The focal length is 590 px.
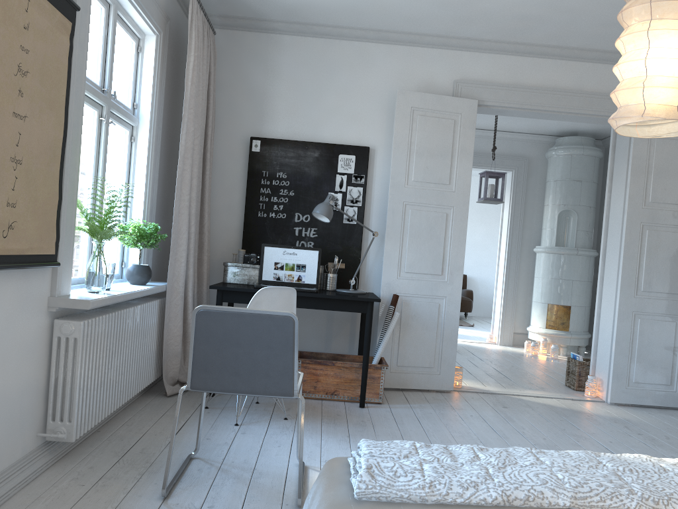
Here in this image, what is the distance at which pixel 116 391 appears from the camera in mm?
3142

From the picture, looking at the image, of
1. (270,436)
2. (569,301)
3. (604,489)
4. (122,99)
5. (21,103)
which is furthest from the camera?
(569,301)

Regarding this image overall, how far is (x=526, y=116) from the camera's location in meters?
4.92

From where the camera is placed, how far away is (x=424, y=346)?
466cm

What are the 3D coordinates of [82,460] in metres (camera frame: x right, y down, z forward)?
(-1.18, 0.90, 2.70)

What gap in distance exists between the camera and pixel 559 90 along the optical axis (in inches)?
186

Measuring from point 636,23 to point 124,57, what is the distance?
2835 mm

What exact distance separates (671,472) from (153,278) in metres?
3.53

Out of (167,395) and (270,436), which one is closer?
(270,436)

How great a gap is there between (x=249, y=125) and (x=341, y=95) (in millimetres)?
777

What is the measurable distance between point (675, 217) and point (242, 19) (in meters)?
3.79

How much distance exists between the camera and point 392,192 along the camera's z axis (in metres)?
4.57

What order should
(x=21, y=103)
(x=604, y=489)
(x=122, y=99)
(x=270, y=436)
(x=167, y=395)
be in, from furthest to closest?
(x=167, y=395), (x=122, y=99), (x=270, y=436), (x=21, y=103), (x=604, y=489)

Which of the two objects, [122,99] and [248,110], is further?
[248,110]

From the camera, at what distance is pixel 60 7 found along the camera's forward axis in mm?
2382

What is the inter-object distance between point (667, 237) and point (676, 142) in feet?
2.50

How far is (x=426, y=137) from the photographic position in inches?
181

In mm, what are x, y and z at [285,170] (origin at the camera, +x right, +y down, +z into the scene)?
(-428, -750, 4659)

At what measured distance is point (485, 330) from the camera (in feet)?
31.2

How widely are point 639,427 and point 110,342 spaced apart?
354cm

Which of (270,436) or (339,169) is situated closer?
(270,436)

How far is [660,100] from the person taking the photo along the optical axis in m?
2.04

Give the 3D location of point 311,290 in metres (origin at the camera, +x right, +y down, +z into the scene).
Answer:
(-0.19, 0.17, 4.04)
